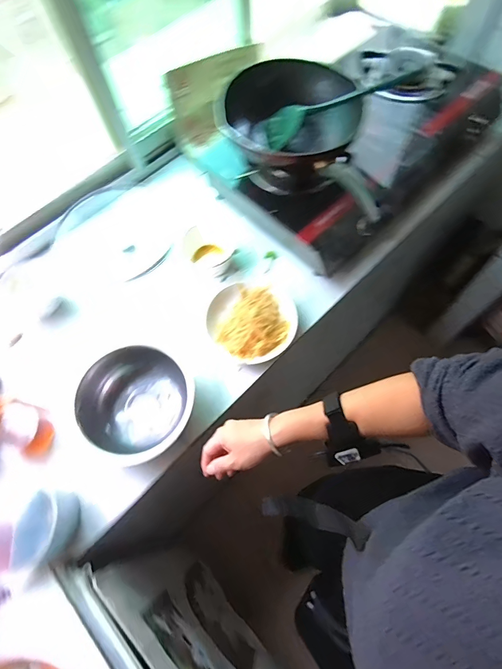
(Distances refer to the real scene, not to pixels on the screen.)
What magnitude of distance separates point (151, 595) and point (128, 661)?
0.629 feet

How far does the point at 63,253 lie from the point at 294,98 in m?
0.590

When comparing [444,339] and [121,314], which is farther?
[444,339]

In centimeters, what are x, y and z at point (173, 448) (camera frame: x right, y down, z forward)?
(-14.0, 20.6, 64.3)

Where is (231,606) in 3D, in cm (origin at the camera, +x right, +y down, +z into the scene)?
(-5.4, 74.1, 97.2)

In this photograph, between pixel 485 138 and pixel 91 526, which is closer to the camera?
pixel 91 526

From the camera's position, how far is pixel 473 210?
1323mm

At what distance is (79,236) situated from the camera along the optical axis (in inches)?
31.56

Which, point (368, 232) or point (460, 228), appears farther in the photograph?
point (460, 228)

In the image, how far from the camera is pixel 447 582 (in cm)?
19.5

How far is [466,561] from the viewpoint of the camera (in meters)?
0.196

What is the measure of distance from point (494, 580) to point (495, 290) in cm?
112.5

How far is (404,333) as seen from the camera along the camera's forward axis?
1.584 m

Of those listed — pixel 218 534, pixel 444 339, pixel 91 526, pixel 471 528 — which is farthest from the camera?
pixel 444 339

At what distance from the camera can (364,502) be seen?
60.9cm

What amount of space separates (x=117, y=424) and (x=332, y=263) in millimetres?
524

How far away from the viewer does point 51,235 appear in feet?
2.601

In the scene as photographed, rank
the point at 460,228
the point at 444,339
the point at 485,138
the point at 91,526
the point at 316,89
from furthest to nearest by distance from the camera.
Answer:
the point at 444,339 > the point at 460,228 > the point at 485,138 > the point at 316,89 > the point at 91,526

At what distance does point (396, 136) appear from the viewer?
78.6 cm

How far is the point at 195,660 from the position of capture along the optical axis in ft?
2.025

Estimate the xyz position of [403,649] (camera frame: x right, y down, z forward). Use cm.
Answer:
(8.6, 17.9, 20.3)

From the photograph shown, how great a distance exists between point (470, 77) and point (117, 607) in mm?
1332

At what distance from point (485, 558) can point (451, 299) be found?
1413mm
